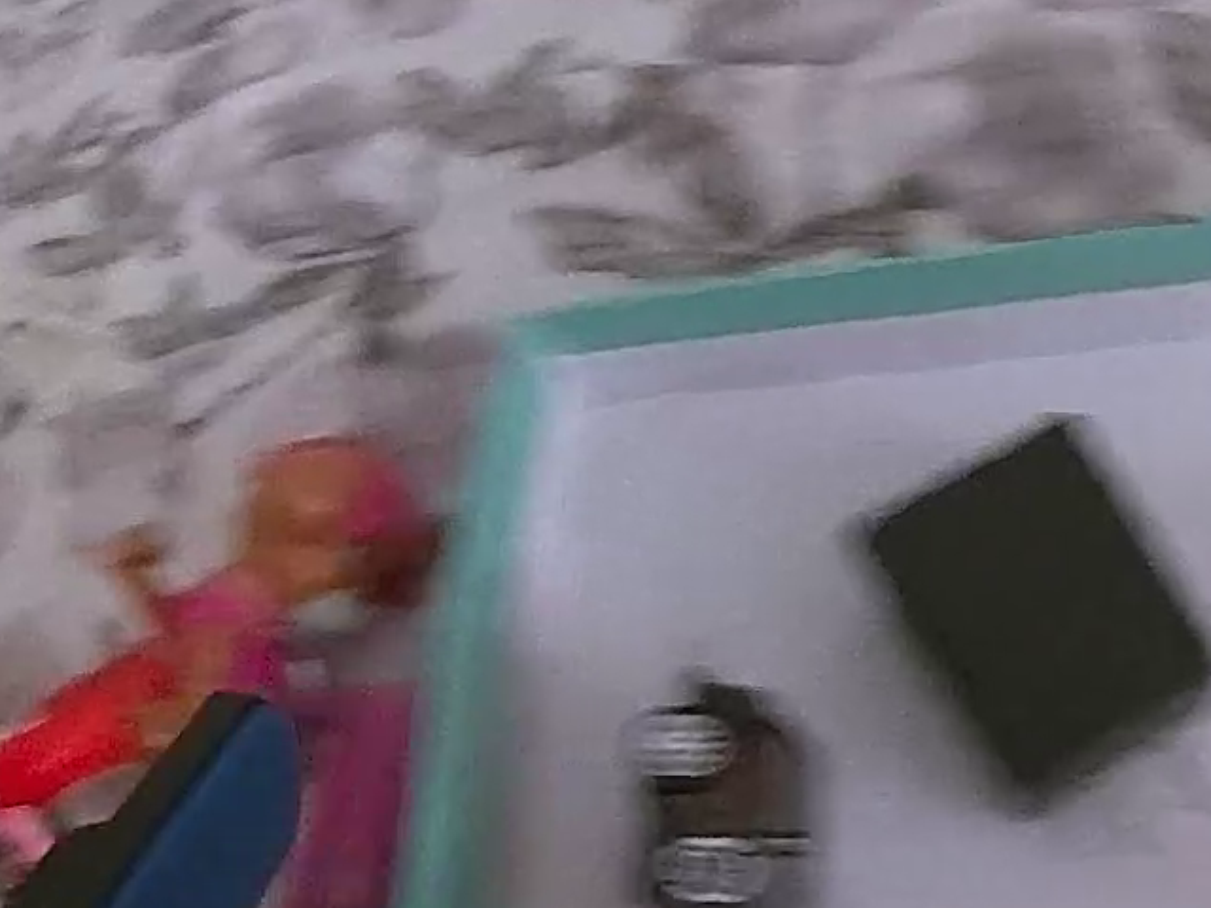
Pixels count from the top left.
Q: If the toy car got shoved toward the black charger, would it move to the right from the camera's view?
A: Yes.
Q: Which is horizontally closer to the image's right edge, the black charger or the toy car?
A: The black charger.
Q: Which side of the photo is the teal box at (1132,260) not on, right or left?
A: Left.
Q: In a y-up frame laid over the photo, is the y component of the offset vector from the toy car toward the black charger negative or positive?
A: Positive.
